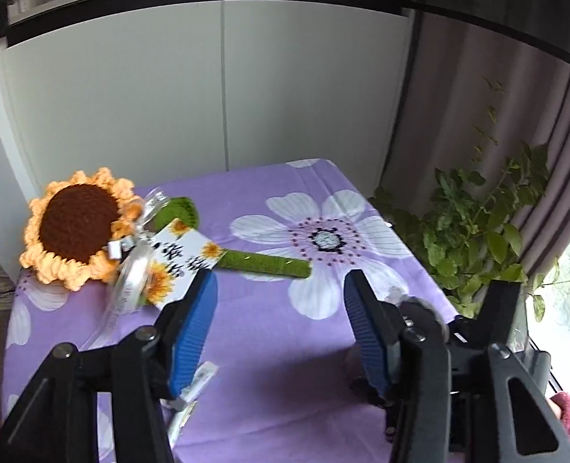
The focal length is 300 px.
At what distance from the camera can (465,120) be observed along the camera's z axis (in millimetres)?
660

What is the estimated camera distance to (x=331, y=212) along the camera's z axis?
46.9 centimetres

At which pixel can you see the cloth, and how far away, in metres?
(283, 393), 0.267 metres

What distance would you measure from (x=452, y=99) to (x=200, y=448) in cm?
90.8

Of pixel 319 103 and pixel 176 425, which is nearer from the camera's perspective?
pixel 176 425

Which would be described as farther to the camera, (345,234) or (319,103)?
(319,103)

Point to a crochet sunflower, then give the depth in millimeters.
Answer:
[75,228], 311 millimeters

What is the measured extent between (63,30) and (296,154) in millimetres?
687

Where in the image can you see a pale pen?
[196, 388]

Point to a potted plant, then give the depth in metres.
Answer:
(477,233), 0.606 metres

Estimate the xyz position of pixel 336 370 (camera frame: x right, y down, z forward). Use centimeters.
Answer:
(5.3, 14.7, 28.7)

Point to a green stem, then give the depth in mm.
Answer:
[264, 262], 365 mm

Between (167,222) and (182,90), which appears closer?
(167,222)

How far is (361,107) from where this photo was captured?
0.788 m

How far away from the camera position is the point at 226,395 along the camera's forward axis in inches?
10.26

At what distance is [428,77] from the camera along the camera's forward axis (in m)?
0.730

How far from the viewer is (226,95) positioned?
629 mm

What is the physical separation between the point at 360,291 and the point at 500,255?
653 mm

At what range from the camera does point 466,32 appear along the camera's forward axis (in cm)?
53.9

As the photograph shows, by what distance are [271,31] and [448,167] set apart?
2.018 ft

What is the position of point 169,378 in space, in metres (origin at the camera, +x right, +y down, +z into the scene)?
(-0.032, 0.043, 0.073)

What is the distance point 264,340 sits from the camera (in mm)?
310
